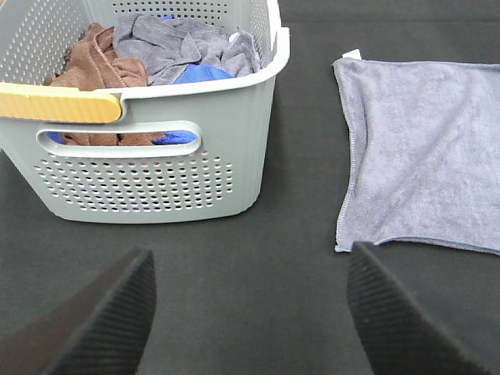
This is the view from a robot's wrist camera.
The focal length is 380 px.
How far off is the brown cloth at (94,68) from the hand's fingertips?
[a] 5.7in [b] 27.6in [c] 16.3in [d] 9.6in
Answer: [c]
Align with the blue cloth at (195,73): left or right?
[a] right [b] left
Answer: [b]
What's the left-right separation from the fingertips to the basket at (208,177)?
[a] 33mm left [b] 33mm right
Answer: [a]
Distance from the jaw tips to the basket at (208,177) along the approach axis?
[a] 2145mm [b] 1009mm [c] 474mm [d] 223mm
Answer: [d]
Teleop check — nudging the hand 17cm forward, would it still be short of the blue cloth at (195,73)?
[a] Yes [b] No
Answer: [a]
